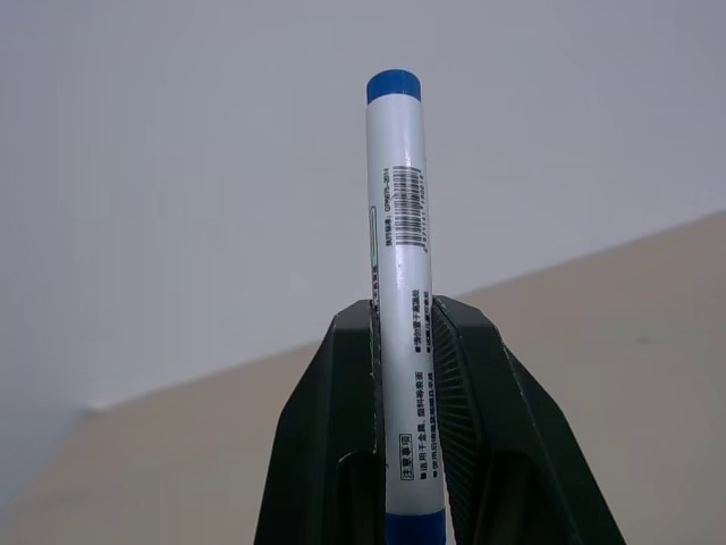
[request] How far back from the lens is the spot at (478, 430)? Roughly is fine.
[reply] I'd say 6 centimeters.
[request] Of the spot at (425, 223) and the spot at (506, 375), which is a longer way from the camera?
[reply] Looks like the spot at (425, 223).
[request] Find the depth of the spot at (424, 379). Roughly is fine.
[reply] Looks like 9 centimeters.
